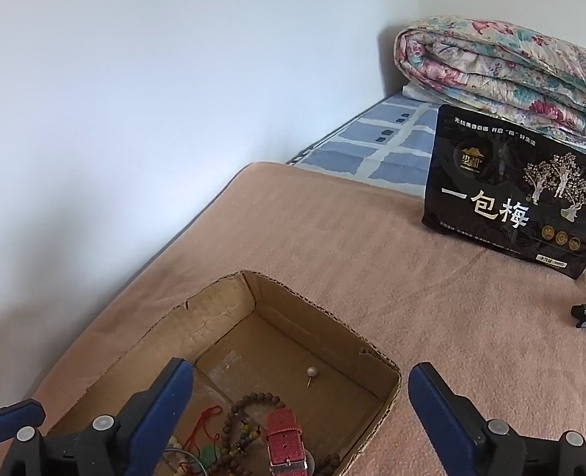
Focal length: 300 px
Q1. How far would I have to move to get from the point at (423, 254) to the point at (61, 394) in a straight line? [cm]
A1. 45.4 centimeters

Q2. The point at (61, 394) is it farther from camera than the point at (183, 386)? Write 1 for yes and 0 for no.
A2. 1

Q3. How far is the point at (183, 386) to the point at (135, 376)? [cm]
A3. 15.9 centimeters

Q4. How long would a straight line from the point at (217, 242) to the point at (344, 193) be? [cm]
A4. 19.2 centimeters

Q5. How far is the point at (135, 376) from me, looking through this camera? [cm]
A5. 21.2 centimeters

